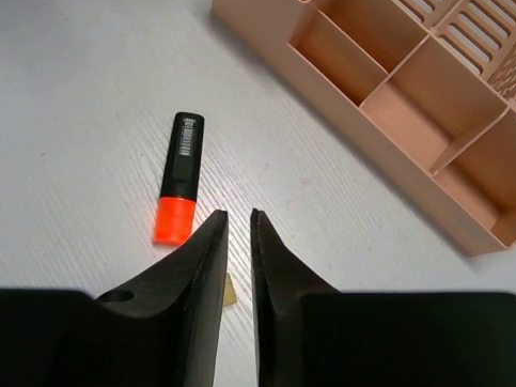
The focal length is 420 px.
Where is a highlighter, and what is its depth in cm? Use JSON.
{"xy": [174, 213], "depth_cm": 30.3}
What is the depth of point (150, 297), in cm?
7.4
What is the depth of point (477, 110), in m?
0.332
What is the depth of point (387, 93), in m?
0.367
